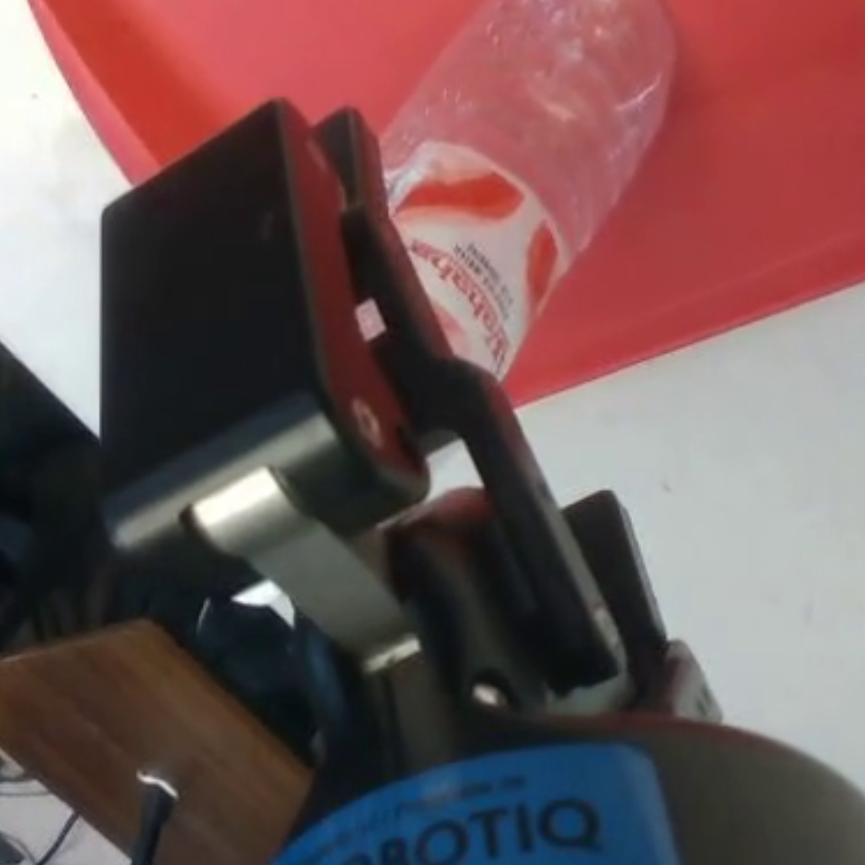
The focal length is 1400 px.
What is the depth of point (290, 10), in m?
0.49
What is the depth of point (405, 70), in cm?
48.4
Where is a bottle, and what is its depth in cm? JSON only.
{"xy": [512, 146], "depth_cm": 36.3}
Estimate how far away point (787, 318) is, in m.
0.49
